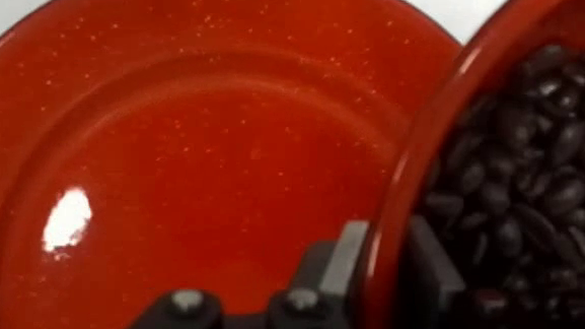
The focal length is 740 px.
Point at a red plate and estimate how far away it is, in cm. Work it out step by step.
Location: (161, 139)
Endpoints: (40, 8), (215, 293)
Apparent size = √((215 - 40)² + (293 - 8)²) = 334 px
Physical size ≈ 12.6 cm
Distance from the camera = focal length × physical size / apparent size = 740 × 12.6 / 334 = 27.9 cm
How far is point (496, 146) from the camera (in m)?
0.17
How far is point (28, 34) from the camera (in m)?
0.26
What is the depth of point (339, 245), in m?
0.15
